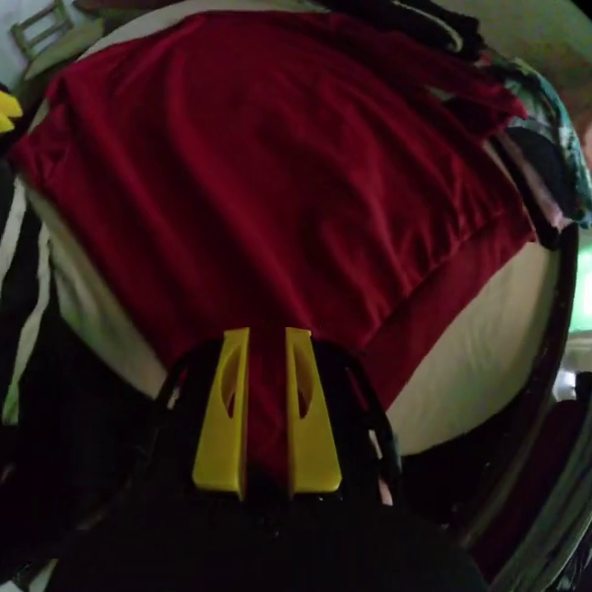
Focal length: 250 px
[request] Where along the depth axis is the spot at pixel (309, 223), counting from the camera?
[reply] 21.2 centimeters
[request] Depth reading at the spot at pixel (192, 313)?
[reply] 18.6 centimeters
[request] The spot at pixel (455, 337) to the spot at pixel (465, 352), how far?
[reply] 2.1 centimeters
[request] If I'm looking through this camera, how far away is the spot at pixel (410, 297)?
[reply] 22.8 centimeters
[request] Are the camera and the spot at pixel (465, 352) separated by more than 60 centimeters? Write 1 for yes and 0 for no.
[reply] 0
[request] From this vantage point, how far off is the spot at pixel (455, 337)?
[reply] 22.9 centimeters
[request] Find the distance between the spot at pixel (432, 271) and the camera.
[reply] 23.4 centimeters
